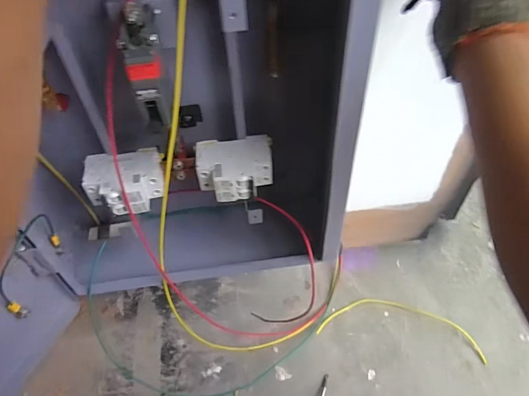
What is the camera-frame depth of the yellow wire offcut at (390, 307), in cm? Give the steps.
Opposite edges: (317, 328), (486, 359)
Real size parallel to the image plane ≈ 30.1 cm
Size in pixels = √((486 - 317)² + (359 - 328)²) = 172 px
Focal length ≈ 410 px
Depth = focal length · real size / size in pixels = 410 · 30.1 / 172 = 71.8 cm
